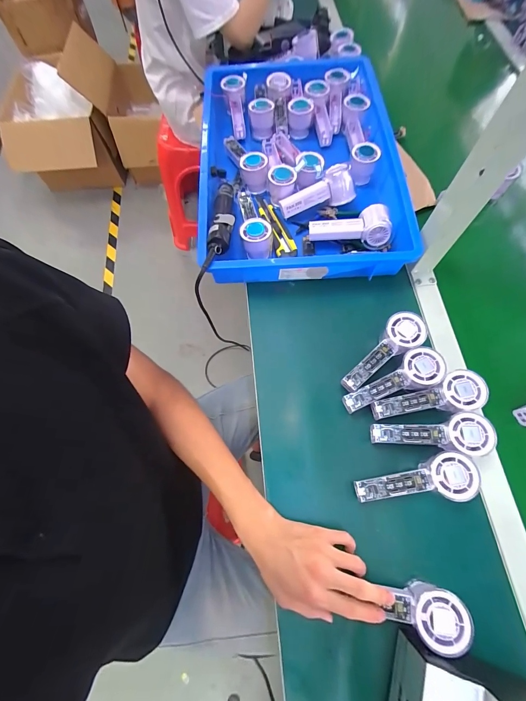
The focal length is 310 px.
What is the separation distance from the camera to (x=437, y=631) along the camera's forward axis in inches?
13.05

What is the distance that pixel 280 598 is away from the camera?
0.368m

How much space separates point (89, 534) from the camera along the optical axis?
0.786ft

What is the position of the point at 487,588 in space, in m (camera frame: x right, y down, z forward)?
(0.291, 0.308, 0.399)

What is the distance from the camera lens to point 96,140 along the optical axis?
5.388 ft

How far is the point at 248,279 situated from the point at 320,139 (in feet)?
1.335

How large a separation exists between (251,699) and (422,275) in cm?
129.2

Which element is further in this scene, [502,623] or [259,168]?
[259,168]

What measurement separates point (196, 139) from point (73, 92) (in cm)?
95.6

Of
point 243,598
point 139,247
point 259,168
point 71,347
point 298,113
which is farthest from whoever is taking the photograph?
point 139,247

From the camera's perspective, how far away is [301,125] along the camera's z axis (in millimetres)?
713

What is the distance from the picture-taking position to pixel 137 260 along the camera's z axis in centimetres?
187.2

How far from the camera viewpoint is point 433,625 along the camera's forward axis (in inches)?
13.17

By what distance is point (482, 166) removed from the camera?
0.377 m

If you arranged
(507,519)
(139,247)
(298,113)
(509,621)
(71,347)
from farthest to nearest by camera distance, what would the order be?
(139,247) > (298,113) > (507,519) > (509,621) > (71,347)

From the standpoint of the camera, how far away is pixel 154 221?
1813 millimetres

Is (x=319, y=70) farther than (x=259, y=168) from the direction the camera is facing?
Yes

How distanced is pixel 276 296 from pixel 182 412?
0.887ft

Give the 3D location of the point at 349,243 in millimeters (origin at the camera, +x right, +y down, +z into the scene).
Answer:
(163, -202, 582)

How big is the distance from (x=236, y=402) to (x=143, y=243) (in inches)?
61.62

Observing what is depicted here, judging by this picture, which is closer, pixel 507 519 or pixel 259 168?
pixel 507 519

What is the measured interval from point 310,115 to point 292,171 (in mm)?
207

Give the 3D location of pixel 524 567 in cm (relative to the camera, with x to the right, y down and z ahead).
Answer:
(35.0, 29.0, 41.2)
